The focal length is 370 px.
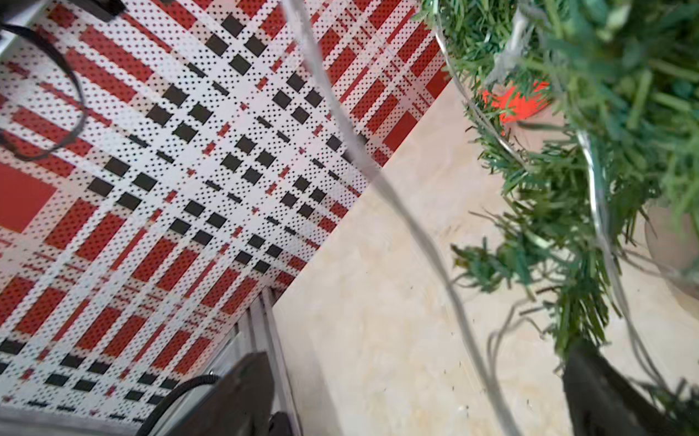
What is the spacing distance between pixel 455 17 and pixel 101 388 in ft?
2.33

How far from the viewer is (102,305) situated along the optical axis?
0.59 m

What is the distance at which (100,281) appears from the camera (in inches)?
22.69

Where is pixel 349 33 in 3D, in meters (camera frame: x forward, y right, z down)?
(0.535, 0.003, -0.258)

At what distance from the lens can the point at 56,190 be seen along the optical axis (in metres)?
0.51

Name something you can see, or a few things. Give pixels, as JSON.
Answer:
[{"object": "wire", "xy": [397, 199]}]

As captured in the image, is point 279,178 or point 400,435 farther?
point 279,178

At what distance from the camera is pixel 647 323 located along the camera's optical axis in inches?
9.52

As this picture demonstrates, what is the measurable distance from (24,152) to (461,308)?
512mm

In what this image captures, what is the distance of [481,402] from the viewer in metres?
0.31

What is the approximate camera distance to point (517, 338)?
0.31 metres

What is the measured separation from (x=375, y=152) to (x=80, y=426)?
0.57 metres

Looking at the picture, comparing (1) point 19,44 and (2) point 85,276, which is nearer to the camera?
(1) point 19,44

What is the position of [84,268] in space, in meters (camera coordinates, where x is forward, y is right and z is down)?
(0.564, -0.336, 0.056)

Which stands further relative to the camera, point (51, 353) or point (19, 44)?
point (51, 353)

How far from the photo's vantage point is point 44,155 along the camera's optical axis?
49.2 centimetres

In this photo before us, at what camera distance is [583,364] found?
0.08 metres

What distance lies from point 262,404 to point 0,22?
0.19 meters
